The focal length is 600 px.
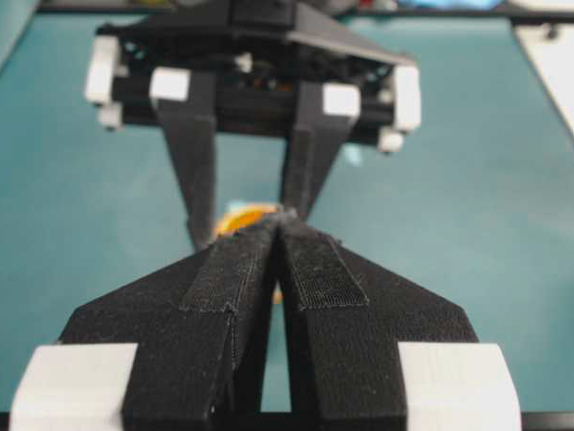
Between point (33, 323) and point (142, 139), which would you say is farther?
point (142, 139)

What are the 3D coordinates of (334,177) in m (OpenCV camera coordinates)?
(0.048, -0.039, 0.610)

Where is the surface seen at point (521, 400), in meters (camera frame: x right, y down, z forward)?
(0.158, 0.125, 0.411)

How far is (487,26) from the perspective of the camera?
3.059 feet

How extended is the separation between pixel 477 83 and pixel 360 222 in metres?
0.340

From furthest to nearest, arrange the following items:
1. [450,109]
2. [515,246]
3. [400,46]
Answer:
1. [400,46]
2. [450,109]
3. [515,246]

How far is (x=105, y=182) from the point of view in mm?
591

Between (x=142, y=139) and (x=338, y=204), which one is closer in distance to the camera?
(x=338, y=204)

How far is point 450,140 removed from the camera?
0.670 meters

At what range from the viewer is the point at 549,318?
47.0 centimetres

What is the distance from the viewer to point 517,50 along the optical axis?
86.5 centimetres

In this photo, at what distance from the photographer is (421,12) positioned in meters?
0.938

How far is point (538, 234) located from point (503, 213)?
0.039m

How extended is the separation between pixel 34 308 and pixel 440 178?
0.397m

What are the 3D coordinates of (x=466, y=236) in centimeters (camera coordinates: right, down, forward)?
(16.0, 1.9, 54.3)

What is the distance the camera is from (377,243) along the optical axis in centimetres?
53.2

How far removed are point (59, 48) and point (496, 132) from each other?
0.588m

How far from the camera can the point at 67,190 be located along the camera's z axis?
579 millimetres

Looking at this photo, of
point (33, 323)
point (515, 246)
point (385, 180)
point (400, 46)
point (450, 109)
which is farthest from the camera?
point (400, 46)

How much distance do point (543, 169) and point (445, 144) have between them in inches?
4.03

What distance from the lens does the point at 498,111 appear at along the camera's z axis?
725 millimetres

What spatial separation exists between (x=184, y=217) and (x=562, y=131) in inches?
17.46

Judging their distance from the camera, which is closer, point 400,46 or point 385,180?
point 385,180
